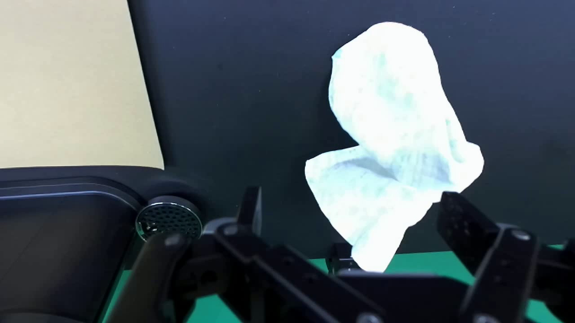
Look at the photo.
From where this photo was taken, how far away is the spot at pixel (177,105), in millimetres? A rough figure will do. Just the number.
Answer:
402
What's the spatial distance between the spot at pixel (215,175) and the spot at pixel (8,148), in millimetres? A rough figure will do. Just the number.
Answer:
253
Taking depth into account, what's the distance between the spot at pixel (177,105) and the spot at pixel (145,257), in millimetres? A rough figure will do. Just the number.
Answer:
331
Depth estimate for the spot at pixel (247,61), please. I need it in millimetres. A rough figure will do. Just the number.
Answer:
380
Find the depth of the spot at pixel (134,185). I need it in millimetres. A rough figure will do. Just the number.
Answer:
460
What's the distance to the spot at pixel (145,257) from the camera position, in millimetres? A rough figure will do. Just the number.
Answer:
100
Need depth of the spot at pixel (320,164) from the camera. I need it in millimetres. A rough figure will do. Just the number.
Answer:
414
What distance is the spot at pixel (8,148) from the camera at, in millimetres? A rough figure will do. Just the number.
Answer:
410
